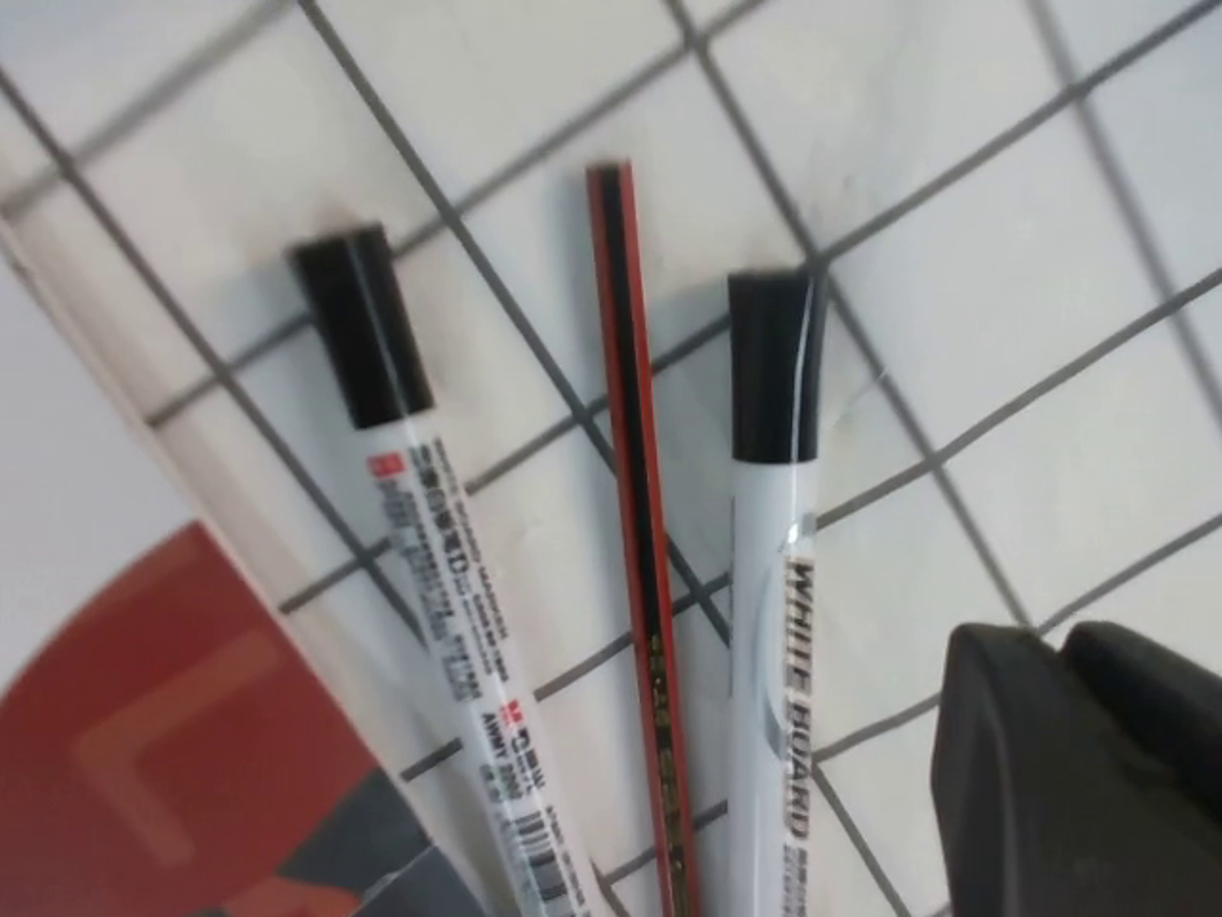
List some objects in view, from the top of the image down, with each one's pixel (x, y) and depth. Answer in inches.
- red and black pencil: [610, 188], 7.2 in
- white whiteboard marker: [350, 285], 7.1 in
- white whiteboard marker: [778, 319], 7.1 in

